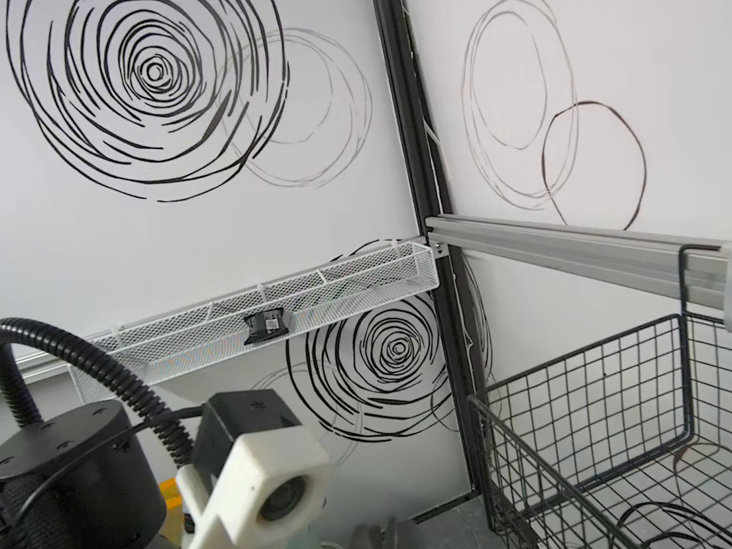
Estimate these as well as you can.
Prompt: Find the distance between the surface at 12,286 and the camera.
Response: It's about 56.6 cm away.

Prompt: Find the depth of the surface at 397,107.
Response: Roughly 64.6 cm.

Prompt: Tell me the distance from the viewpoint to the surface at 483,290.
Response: About 65.2 cm from the camera.

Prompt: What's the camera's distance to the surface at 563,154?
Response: 40.2 cm or so.

